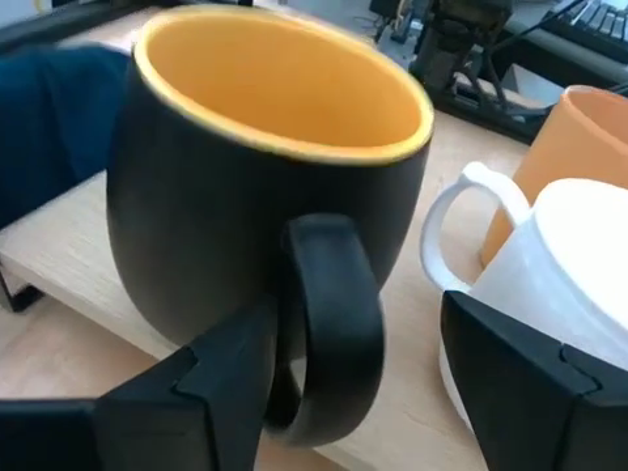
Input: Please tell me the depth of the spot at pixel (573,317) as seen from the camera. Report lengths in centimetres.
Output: ~12.1 cm.
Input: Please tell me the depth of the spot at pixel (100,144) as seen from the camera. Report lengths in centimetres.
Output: ~28.1 cm.
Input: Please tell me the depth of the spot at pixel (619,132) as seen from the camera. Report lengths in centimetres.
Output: ~21.1 cm.
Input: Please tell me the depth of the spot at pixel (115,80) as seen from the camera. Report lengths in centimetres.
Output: ~31.3 cm.
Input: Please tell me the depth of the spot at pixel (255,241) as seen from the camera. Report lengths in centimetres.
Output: ~10.4 cm.
